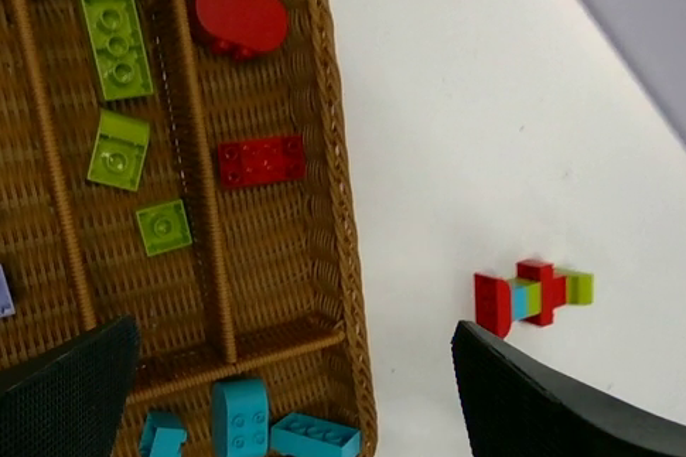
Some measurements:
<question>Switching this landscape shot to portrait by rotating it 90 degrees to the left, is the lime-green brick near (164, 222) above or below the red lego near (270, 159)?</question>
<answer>Below</answer>
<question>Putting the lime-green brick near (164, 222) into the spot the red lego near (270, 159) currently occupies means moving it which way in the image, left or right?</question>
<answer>Right</answer>
